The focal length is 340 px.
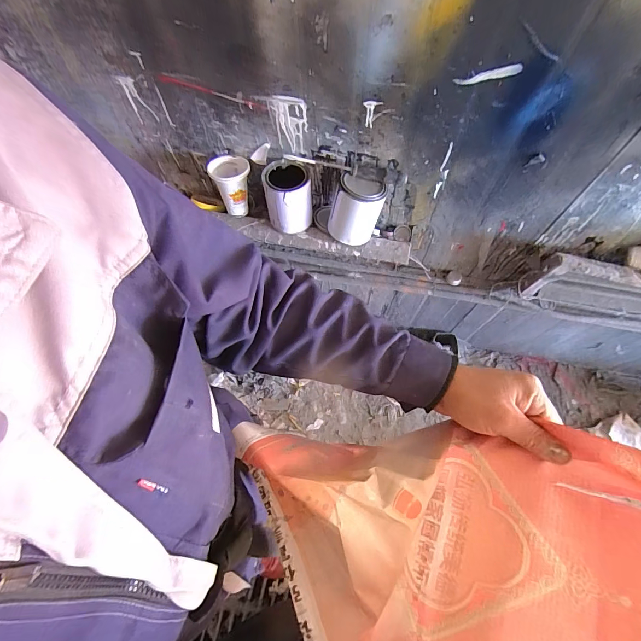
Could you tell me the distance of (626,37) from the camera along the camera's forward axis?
1.531 feet

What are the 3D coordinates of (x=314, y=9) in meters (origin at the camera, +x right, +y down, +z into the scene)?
(-0.009, -0.468, 0.518)

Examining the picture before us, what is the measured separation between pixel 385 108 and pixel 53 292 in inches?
25.31

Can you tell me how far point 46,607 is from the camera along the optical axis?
170mm

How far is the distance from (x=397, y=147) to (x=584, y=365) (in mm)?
1338

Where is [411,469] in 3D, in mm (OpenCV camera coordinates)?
(94, 155, 358)

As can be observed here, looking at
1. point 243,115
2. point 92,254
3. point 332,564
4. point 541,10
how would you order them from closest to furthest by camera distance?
1. point 92,254
2. point 332,564
3. point 541,10
4. point 243,115

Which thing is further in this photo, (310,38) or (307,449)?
(310,38)

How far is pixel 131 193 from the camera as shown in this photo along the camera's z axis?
0.225m

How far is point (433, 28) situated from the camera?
0.506 metres

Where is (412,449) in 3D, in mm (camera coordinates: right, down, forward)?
(104, 147, 391)

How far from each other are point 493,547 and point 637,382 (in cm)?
162.7

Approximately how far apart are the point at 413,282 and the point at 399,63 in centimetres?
61.4

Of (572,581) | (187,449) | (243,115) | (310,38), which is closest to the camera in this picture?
(187,449)

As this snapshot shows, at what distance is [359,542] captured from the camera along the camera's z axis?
33.4 cm

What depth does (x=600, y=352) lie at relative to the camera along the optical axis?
1.332 metres

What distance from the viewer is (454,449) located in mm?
370

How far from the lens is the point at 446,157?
0.693 metres

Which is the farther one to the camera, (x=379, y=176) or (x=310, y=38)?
(x=379, y=176)

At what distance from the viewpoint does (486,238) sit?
0.883 m

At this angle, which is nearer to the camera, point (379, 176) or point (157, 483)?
point (157, 483)

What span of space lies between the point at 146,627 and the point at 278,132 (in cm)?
79.0

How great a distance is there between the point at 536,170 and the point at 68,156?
76.7 cm
